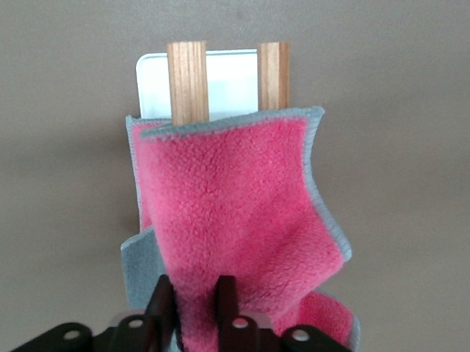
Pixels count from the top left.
From the fingertips, the distance to the small white tag near (x=231, y=69) comes to 0.16 m.
Measured at the fingertips, my distance to the cloth near (x=231, y=201) is 0.05 m.
